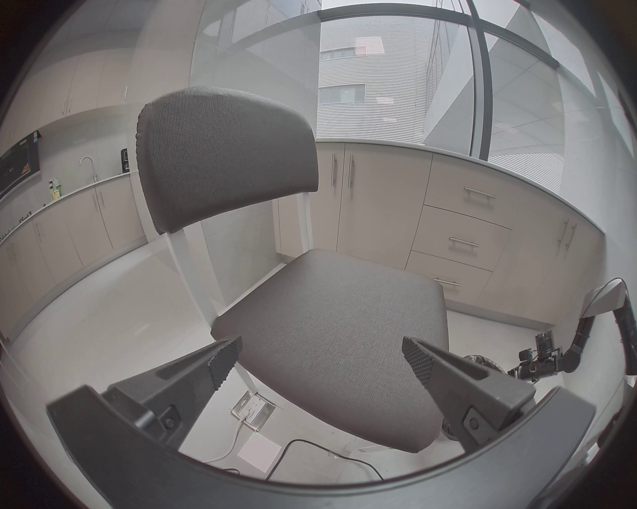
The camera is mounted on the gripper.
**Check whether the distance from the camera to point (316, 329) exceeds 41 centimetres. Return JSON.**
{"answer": false}

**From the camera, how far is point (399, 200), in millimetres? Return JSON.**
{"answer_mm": 692}

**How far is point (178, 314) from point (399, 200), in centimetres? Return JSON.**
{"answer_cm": 123.2}

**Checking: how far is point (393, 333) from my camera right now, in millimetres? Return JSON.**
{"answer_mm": 241}

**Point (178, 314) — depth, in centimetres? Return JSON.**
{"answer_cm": 72.8}

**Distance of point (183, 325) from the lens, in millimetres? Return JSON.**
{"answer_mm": 680}

